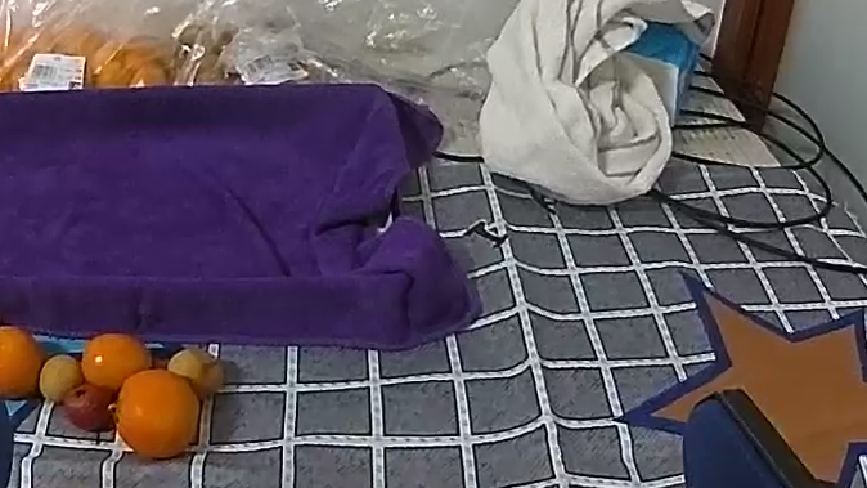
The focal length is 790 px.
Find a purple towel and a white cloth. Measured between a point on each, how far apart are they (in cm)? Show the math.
Purple towel: pixel (171, 210), depth ≈ 51.2 cm
White cloth: pixel (578, 122), depth ≈ 49.4 cm
Offset across the image ≈ 27.0 cm
Depth offset = 51.2 - 49.4 = 1.8 cm
Straight-line distance = √(offset across the image² + depth offset²) = √(27.0² + 1.8²) = 27.1 cm
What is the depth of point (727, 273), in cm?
45.9
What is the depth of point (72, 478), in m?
0.34
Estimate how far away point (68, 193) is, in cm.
52.5
